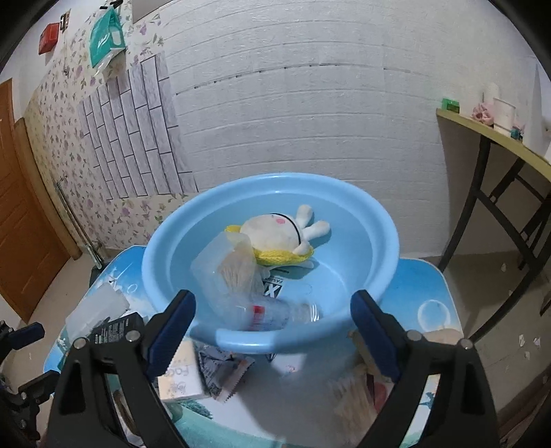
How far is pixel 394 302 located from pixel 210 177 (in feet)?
2.354

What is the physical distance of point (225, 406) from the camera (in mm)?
141

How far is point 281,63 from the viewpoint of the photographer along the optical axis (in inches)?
18.52

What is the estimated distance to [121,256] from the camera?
1.155 feet

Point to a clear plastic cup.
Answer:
(275, 312)

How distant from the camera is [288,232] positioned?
0.781 feet

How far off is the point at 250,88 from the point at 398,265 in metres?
0.607

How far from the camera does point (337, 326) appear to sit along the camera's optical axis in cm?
11.0

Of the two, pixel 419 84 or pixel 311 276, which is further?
pixel 419 84

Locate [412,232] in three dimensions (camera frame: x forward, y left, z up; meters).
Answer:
(0.742, -0.579, 0.001)

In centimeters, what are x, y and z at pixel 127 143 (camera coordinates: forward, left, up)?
(69.1, 62.7, 38.1)

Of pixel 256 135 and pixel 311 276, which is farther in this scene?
pixel 256 135

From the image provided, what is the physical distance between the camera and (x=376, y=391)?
134 mm

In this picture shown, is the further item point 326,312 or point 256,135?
point 256,135

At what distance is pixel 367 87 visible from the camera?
1.534 feet

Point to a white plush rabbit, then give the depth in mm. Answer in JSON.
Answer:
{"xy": [282, 234], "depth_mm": 234}

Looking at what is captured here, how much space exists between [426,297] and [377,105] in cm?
56.1

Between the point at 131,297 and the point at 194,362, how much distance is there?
176mm

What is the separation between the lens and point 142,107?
0.587m

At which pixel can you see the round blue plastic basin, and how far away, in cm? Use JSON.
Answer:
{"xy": [378, 241], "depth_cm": 18.0}
